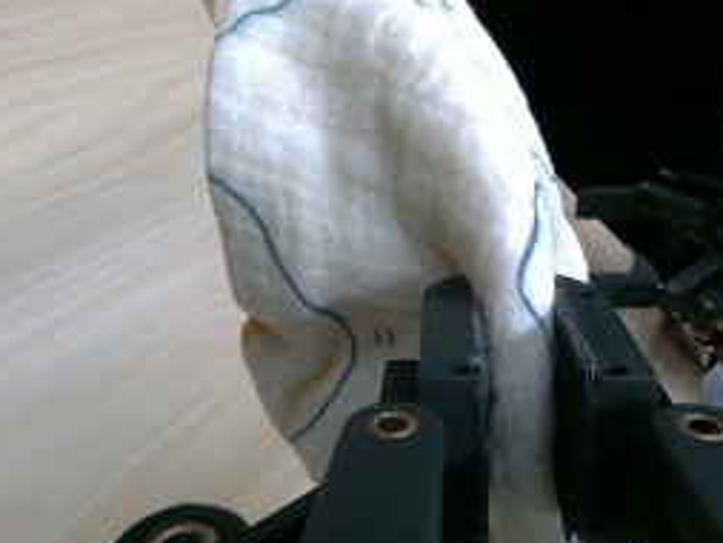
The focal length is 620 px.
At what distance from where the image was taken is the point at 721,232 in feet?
1.156

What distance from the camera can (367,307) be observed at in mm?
118

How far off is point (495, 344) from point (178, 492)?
0.625 ft

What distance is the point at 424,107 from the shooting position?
0.096m

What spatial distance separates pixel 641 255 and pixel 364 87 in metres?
0.441

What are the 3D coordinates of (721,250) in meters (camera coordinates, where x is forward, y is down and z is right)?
(0.348, -0.013, 0.217)

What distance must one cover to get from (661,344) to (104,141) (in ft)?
1.256

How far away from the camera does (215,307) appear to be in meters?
0.292

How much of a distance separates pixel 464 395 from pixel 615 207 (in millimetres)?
372

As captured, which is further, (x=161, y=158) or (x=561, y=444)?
(x=161, y=158)

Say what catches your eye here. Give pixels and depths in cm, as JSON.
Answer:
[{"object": "cloth", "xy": [350, 175], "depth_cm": 10.7}]

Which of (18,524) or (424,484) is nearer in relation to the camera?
(424,484)

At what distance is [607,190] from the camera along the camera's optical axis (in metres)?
0.410

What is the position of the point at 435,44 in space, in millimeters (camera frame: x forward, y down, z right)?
(98, -36, 12)

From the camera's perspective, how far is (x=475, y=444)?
0.078m

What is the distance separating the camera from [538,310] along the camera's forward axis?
8.9cm

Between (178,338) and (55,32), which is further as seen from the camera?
(55,32)

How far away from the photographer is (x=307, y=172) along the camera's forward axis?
108mm
